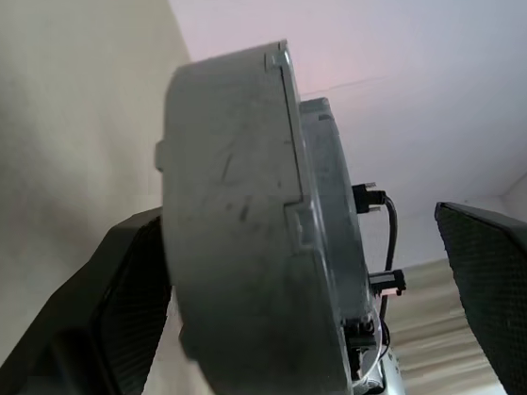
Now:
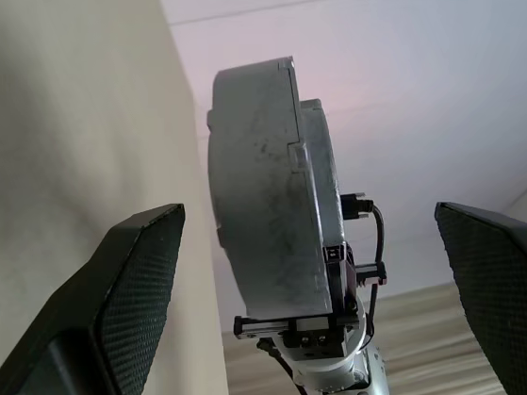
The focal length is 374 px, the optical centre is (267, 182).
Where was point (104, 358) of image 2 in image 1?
on the gripper
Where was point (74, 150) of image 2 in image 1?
[53, 149]
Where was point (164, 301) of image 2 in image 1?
on the gripper
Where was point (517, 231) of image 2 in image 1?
on the gripper
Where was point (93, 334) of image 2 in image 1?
on the gripper
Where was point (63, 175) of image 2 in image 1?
[38, 181]
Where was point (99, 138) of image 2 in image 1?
[84, 130]
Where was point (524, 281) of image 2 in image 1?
on the gripper
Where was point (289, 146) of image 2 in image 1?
moved
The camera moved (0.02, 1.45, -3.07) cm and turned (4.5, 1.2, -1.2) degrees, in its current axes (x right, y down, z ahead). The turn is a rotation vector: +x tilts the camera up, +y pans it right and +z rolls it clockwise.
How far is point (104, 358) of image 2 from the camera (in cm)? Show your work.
Match in image 1: it moves with the camera, so can't triangulate
Estimated depth ≈ 6.0 cm
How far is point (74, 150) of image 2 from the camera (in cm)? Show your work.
Match in image 1: (53, 149)
Lens distortion: small
Without the rotation = (53, 149) rotated by (-4.5, -1.2, 1.2) degrees = (44, 174)
Parallax in x = 44 − 74 = -30 px
Pixels from centre = 44 − 267 = -223 px
Depth = (focal length × move right − pixels from centre × move ahead) ÷ parallax = (374 × 0.02 − (-223) × (-3.07)) ÷ (-30) = (7.48 − 684.61) ÷ (-30) = -677.13 ÷ (-30) = 22.6 cm
